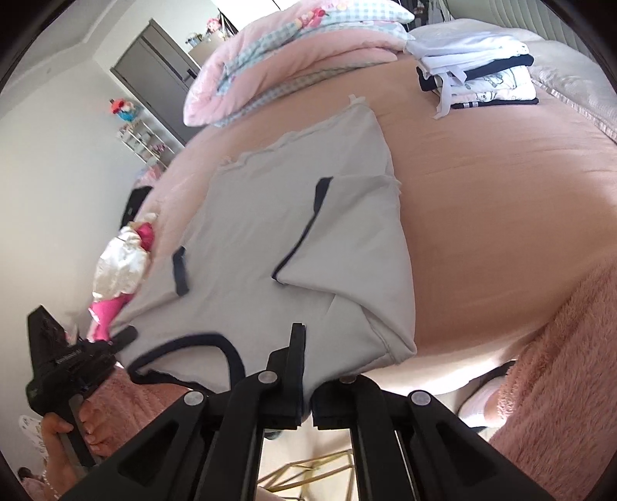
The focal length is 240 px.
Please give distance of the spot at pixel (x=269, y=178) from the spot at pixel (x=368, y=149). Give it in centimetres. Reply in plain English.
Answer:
Straight-line distance, the spot at pixel (x=269, y=178) to the spot at pixel (x=368, y=149): 15.8 centimetres.
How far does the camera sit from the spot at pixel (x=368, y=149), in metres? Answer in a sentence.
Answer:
The spot at pixel (x=368, y=149) lies at roughly 0.263 metres from the camera.
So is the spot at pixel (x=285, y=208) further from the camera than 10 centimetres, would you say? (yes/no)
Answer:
yes
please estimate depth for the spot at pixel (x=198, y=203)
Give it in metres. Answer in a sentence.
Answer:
Along the camera's viewing axis, the spot at pixel (x=198, y=203) is 0.503 metres out.
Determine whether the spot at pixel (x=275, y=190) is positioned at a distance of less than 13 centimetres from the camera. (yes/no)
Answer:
no
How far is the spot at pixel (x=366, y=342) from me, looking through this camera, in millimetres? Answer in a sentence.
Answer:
The spot at pixel (x=366, y=342) lies at roughly 94 millimetres from the camera.
